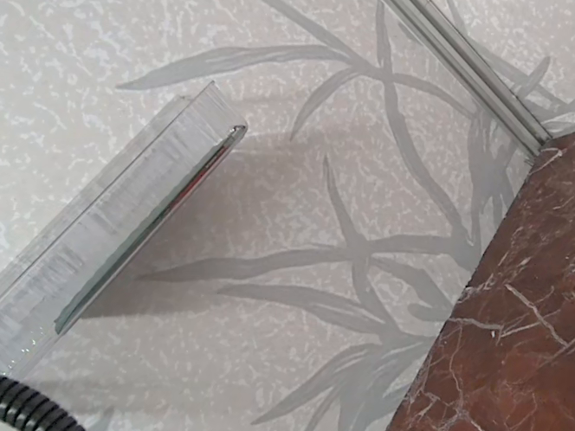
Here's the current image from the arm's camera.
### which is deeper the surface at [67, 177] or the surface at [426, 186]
the surface at [426, 186]

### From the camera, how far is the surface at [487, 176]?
79.8cm

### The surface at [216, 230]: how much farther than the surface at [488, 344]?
10.0cm

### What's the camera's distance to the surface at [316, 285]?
71.2cm

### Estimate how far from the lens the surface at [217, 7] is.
70.6cm

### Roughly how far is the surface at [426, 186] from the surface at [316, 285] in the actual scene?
19.8cm

